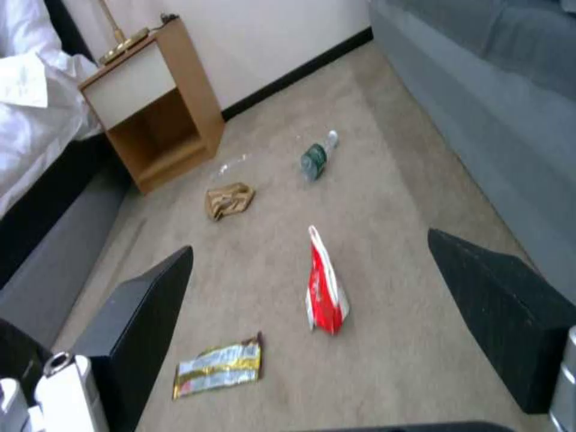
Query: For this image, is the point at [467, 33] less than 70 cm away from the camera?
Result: Yes.
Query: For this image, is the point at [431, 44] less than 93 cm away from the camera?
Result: Yes.
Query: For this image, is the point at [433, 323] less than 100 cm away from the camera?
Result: Yes.
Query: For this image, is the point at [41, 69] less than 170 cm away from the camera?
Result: Yes.
